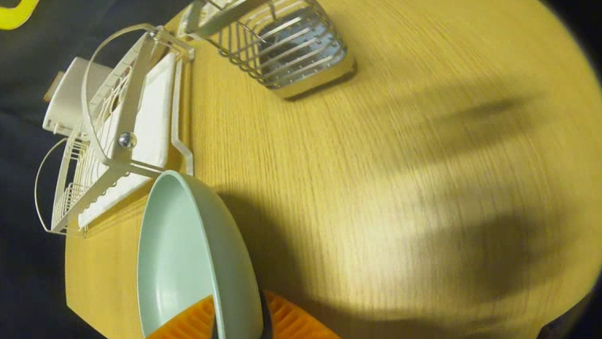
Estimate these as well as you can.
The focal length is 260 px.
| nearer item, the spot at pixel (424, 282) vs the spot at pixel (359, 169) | the spot at pixel (424, 282) |
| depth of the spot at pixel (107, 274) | 0.283 meters |
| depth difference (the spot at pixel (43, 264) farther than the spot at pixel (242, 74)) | 0.316 meters |
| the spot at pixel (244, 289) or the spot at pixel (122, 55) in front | the spot at pixel (244, 289) |
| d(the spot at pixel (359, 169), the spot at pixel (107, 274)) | 0.392 meters |
